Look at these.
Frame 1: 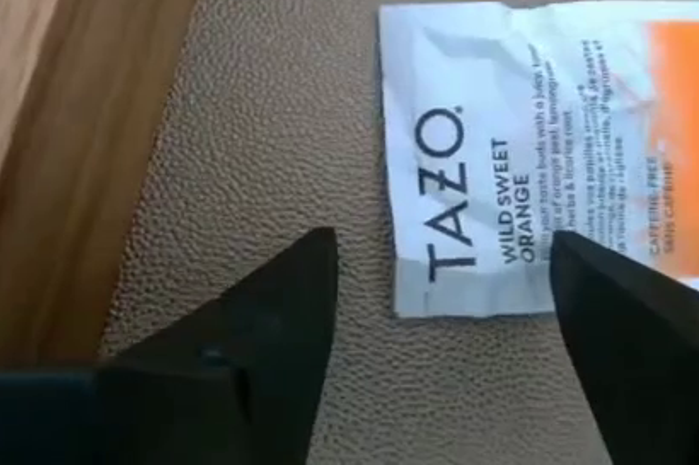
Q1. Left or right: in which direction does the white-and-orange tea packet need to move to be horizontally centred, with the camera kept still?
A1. Left

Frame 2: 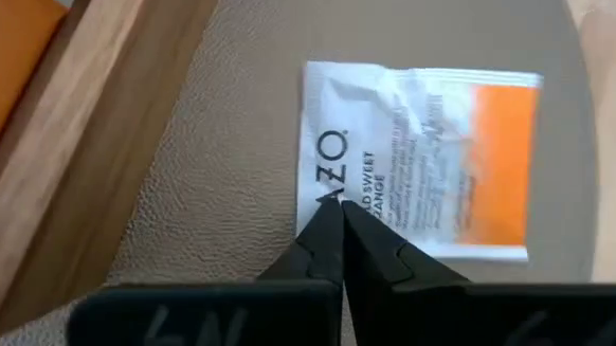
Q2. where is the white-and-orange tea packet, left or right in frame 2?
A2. Right

